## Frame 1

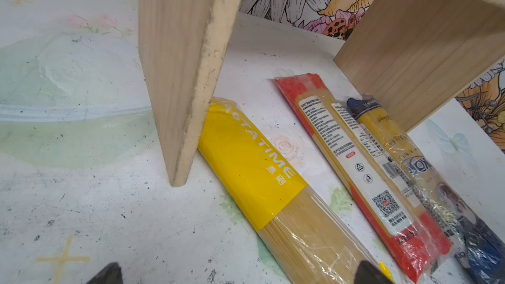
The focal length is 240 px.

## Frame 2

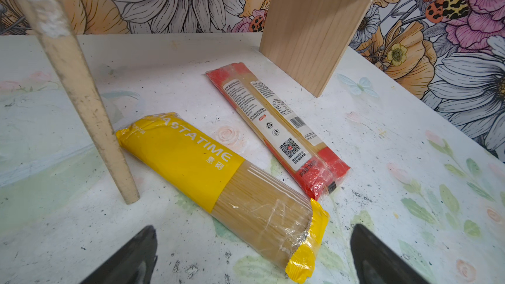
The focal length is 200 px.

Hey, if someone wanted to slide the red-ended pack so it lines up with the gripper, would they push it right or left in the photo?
left
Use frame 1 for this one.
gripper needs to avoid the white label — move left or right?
left
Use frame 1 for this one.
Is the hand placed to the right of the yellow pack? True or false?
false
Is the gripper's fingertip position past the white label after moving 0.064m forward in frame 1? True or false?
false
